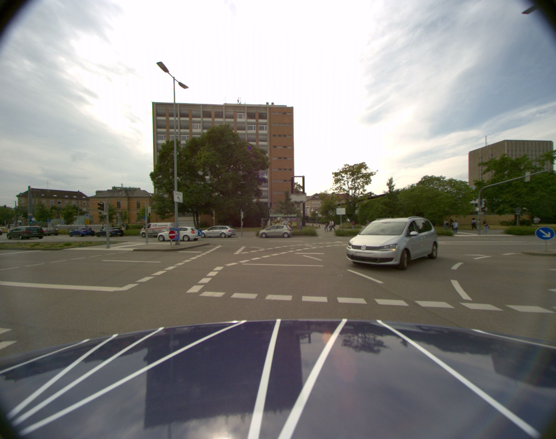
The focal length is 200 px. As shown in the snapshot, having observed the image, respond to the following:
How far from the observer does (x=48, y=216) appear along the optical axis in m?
41.6

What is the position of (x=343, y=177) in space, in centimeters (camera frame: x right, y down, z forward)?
(1740, -1200, 5255)

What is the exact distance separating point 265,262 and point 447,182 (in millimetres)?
29853

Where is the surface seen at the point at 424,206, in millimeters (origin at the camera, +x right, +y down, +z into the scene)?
(20536, -2091, 27609)

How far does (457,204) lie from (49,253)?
39.8m

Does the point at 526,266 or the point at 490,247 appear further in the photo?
the point at 490,247

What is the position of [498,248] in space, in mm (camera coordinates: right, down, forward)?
(13340, 1617, 11885)

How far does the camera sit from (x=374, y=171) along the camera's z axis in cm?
5145

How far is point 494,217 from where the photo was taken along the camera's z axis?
41316 millimetres

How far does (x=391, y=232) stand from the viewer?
801 centimetres

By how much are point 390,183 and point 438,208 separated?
29.7 feet

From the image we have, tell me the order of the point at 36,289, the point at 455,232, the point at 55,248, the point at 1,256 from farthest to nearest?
1. the point at 455,232
2. the point at 55,248
3. the point at 1,256
4. the point at 36,289

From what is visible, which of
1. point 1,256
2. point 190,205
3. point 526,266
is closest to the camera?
point 526,266

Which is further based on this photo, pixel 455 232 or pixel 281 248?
pixel 455 232

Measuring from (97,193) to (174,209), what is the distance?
6650 centimetres

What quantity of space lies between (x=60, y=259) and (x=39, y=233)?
24.6m

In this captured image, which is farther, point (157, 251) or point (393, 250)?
point (157, 251)

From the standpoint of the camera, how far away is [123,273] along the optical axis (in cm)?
681

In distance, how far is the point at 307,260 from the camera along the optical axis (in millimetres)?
8638

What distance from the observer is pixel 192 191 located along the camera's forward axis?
30915mm

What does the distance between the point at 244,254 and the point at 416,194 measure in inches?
1092

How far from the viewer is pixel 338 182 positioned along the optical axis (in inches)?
1982

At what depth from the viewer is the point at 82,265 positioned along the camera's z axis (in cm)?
846
